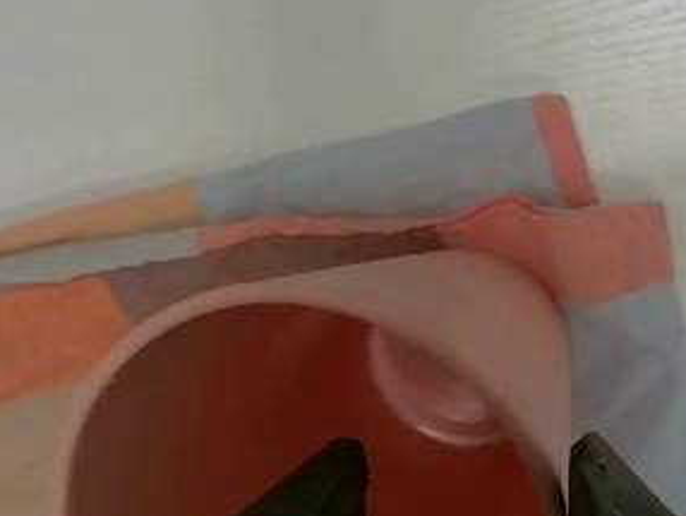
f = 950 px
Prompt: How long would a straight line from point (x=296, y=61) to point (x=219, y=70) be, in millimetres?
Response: 23mm

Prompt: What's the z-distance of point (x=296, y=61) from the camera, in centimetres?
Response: 27cm

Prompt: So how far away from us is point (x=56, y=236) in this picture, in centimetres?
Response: 30cm

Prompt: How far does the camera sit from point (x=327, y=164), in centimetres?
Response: 27cm

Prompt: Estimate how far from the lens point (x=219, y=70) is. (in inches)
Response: 11in

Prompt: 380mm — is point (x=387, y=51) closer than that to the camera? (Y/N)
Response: Y

